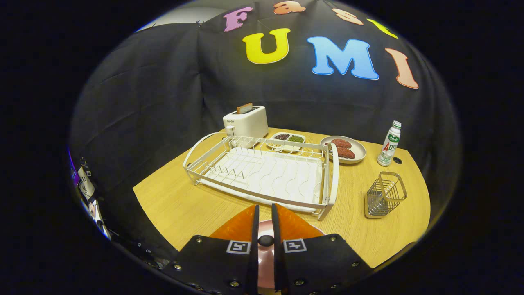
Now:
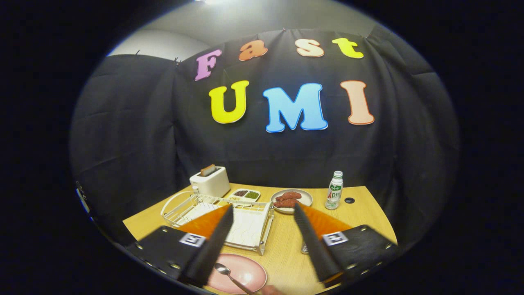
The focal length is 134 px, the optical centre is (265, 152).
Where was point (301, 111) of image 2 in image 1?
[351, 60]
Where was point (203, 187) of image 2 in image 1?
[240, 126]
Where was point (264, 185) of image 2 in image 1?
[307, 131]
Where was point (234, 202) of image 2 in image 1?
[281, 144]
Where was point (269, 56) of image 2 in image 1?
[308, 14]
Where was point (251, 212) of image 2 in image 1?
[302, 158]
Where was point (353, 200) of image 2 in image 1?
[400, 162]
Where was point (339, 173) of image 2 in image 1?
[398, 123]
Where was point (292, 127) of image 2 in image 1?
[342, 72]
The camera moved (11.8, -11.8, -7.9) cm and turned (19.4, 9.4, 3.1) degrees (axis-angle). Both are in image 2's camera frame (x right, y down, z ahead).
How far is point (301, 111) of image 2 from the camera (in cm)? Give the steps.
In image 1: (351, 60)
Lens distortion: too large to triangulate
Estimated depth ≈ 68.4 cm
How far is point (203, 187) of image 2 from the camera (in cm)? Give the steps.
In image 1: (240, 126)
Lens distortion: too large to triangulate
Estimated depth ≈ 57.6 cm
